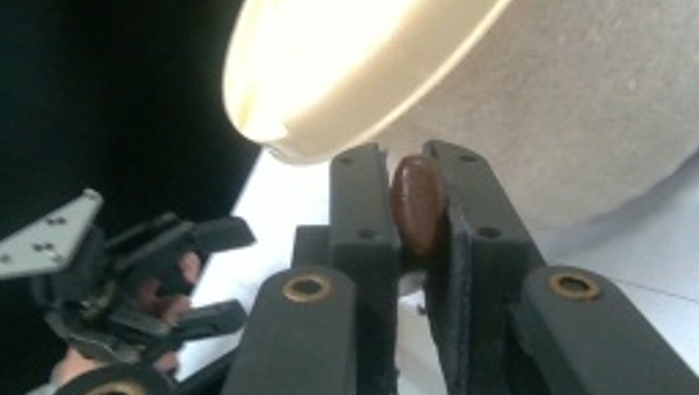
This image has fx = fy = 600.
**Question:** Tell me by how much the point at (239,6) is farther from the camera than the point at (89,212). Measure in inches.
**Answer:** 33.0 inches

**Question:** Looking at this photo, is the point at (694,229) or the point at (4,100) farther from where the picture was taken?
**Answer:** The point at (4,100)

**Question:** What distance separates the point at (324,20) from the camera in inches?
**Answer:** 8.4 inches

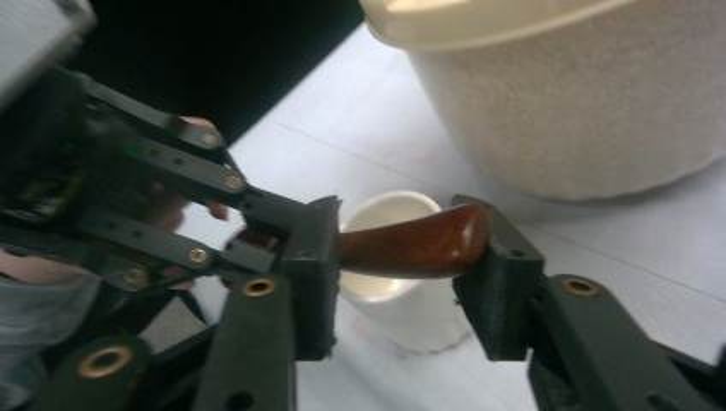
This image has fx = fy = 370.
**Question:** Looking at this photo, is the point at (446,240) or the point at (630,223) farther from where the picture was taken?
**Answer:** The point at (630,223)

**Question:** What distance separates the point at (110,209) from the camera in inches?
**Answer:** 5.9 inches

